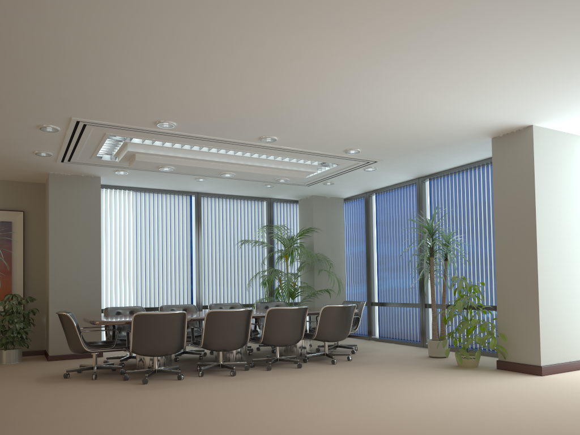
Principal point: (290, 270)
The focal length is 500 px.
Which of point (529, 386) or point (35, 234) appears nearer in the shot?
point (529, 386)

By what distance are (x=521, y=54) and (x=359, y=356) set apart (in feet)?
16.3

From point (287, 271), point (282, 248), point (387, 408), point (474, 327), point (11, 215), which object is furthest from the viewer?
point (282, 248)

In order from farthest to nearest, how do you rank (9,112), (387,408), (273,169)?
(273,169) → (9,112) → (387,408)

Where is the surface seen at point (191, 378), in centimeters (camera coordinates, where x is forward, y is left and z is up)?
(626, 123, -135)

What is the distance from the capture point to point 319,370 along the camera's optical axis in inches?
263

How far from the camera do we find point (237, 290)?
10.4 meters

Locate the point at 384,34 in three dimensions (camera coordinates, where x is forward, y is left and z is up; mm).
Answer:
(3833, -728, 1810)

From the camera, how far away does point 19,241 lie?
28.3 feet

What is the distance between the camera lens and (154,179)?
8724mm

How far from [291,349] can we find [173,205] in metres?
3.95

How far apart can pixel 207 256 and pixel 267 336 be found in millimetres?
3907

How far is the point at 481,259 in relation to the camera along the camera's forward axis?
7.96m

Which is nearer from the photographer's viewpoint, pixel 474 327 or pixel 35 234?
pixel 474 327

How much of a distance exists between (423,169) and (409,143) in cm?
169

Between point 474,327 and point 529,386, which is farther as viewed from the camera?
point 474,327

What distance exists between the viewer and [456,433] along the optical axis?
3743mm

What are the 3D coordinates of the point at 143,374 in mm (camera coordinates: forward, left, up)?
(6572, 1927, -1369)

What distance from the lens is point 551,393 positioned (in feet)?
16.5

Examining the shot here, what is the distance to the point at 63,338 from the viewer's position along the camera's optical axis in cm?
809

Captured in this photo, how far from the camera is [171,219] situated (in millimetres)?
9795

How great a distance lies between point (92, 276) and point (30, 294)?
132 centimetres

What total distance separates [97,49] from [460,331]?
17.1ft
